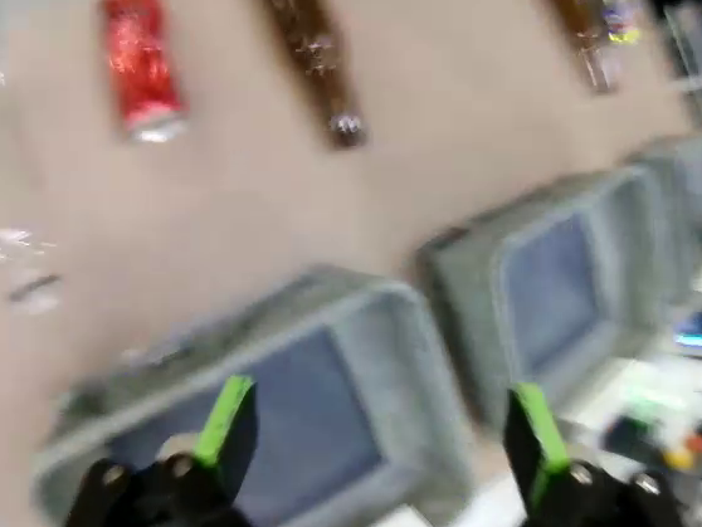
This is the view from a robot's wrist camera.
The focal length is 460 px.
Can you measure the spot at (127,396) to the red can @ (141,62) in cm? Number only. -> 24
How far do you reckon the spot at (38,233) is from the spot at (410,128) in cm? Number only. -> 35
I'd like the distance from the camera to the red can @ (141,62). Use cm. Number only. -> 30
